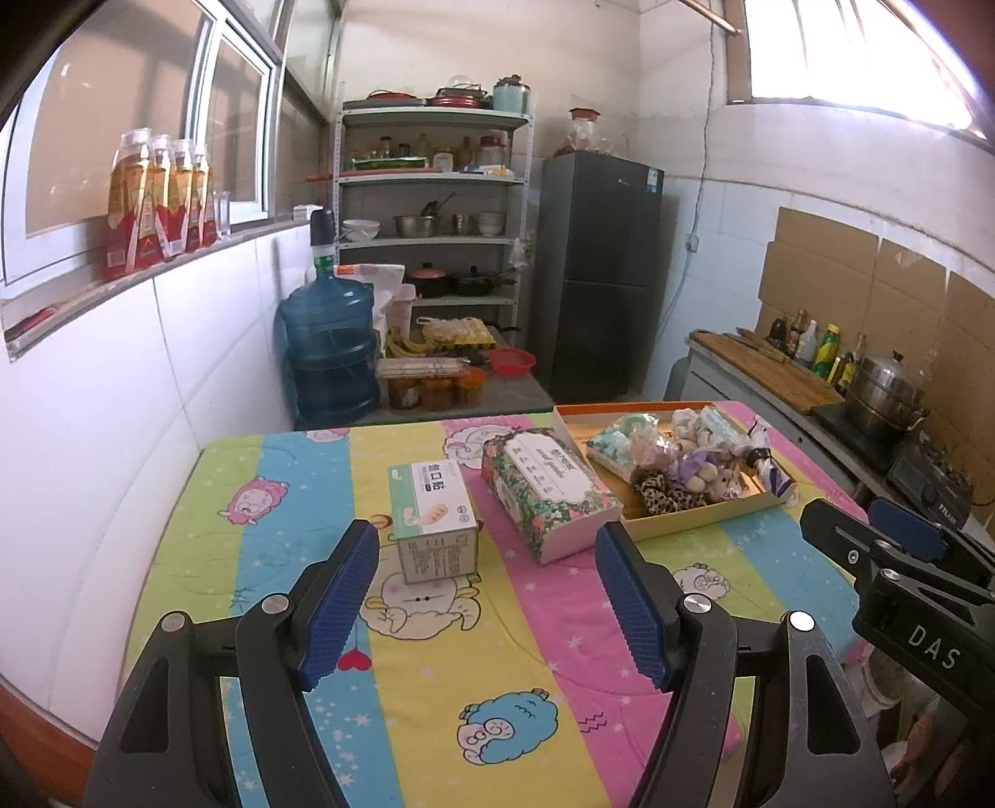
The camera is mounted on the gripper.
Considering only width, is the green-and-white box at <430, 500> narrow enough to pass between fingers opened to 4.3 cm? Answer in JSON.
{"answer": false}
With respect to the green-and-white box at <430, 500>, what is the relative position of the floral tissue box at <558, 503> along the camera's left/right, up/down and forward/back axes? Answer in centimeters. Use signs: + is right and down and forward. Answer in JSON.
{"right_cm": 11.0, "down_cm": 0.6, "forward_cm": 1.7}
